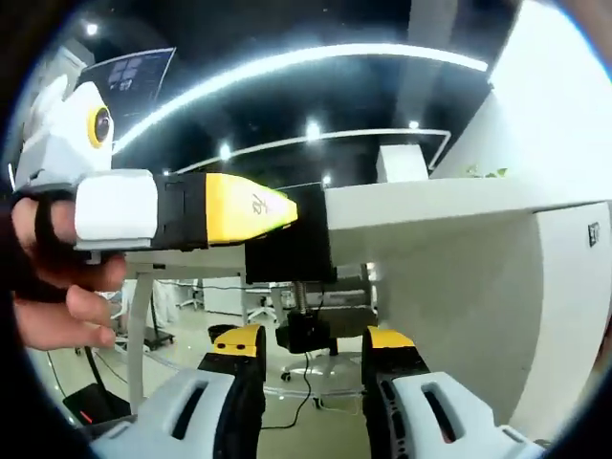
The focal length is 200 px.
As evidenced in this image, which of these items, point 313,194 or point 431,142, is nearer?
point 313,194

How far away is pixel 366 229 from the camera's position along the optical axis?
113 millimetres

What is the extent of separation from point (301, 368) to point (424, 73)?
10.942 feet

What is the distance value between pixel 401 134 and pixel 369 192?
3.741 meters

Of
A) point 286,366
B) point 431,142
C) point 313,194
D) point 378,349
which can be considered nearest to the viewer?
point 378,349

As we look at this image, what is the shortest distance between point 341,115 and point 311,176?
6.389 ft

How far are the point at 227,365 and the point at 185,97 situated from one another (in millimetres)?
2698

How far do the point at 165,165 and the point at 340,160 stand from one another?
3.855 meters

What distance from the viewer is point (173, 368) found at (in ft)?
2.933

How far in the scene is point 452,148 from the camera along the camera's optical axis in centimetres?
300.9

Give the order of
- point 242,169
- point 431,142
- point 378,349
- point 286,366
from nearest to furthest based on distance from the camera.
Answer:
point 378,349, point 286,366, point 431,142, point 242,169

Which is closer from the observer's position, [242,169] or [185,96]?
[185,96]

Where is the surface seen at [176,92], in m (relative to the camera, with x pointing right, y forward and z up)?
(-1.952, 1.792, 1.927)

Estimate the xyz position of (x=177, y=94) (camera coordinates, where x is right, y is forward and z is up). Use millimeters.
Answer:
(-1937, 1814, 1899)

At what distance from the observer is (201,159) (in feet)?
11.289

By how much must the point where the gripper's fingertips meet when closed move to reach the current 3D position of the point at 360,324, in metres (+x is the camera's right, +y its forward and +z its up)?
(0.212, 0.824, -0.430)

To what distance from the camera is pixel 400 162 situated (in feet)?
10.079

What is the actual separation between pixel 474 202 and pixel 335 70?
106.98 inches

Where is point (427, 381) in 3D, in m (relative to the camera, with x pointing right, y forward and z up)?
(0.039, 0.049, -0.053)

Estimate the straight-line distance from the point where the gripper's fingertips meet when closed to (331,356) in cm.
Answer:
120.4

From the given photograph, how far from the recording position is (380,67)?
181.7 centimetres

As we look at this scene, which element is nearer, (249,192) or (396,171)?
(249,192)

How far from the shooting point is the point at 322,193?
0.362 ft

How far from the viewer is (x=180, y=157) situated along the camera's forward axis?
3.233m

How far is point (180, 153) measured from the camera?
311.3 centimetres

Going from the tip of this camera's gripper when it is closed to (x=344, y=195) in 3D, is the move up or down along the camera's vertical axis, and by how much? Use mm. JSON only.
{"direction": "up", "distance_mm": 75}

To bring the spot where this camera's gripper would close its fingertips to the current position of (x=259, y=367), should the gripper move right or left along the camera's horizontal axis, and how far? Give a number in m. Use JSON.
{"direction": "left", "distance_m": 0.036}
